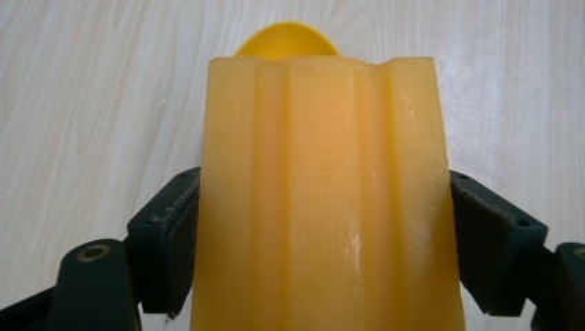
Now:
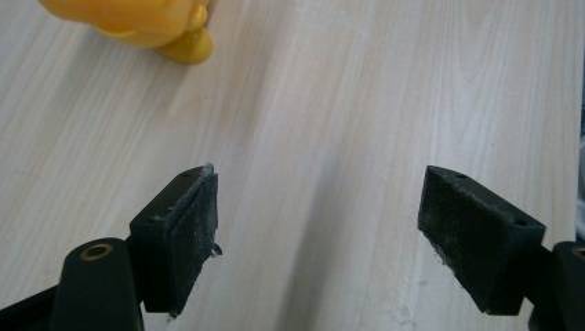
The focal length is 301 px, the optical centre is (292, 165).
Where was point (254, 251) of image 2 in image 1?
out of view
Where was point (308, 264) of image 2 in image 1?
out of view
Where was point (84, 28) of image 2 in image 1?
hidden
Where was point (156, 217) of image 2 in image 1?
on the gripper
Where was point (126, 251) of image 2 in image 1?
on the gripper
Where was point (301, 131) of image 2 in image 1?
hidden
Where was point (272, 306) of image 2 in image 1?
out of view
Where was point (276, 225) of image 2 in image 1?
out of view
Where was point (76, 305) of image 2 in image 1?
on the gripper
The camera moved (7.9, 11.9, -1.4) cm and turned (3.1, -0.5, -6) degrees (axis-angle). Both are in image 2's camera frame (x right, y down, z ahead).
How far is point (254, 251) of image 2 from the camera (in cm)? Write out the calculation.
Match in image 1: out of view, so can't triangulate
Depth ≈ 17.2 cm
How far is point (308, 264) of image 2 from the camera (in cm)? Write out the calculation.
Match in image 1: out of view, so can't triangulate
Depth ≈ 16.9 cm
